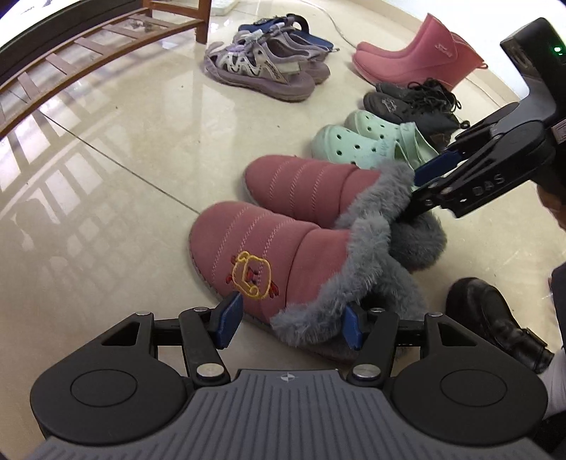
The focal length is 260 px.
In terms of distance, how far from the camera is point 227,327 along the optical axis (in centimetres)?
10.0

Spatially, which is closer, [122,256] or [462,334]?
[462,334]

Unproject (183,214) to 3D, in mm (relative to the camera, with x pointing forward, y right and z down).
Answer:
(244, -103, -19)

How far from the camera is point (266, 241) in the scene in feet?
0.597

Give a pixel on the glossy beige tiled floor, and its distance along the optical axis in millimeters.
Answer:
(105, 170), 242 millimeters

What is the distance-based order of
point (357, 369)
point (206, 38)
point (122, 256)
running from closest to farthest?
point (357, 369) < point (122, 256) < point (206, 38)

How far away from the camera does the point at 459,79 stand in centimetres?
41.5

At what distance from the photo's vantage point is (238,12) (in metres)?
0.566

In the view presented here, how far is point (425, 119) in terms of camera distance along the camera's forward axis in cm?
36.5

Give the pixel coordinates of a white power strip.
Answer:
(222,3)

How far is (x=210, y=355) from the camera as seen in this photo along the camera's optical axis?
0.220 ft

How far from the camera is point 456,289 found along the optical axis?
0.288 meters

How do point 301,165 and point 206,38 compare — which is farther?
point 206,38

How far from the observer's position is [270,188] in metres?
0.237

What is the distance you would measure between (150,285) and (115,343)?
148 mm

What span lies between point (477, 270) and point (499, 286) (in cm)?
6.6

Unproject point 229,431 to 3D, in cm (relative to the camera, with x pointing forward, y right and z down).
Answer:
(3.9, -1.1, 3.7)

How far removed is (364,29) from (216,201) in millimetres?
946

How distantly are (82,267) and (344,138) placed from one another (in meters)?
0.312
